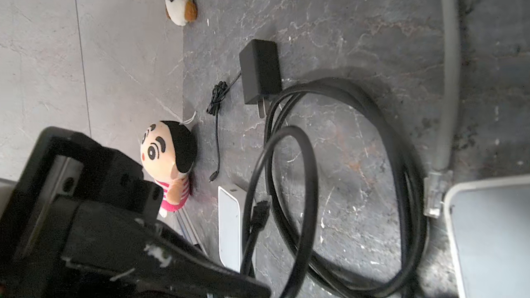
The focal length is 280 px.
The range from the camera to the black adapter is 25.3 cm.
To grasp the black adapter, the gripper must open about 3.8 cm.
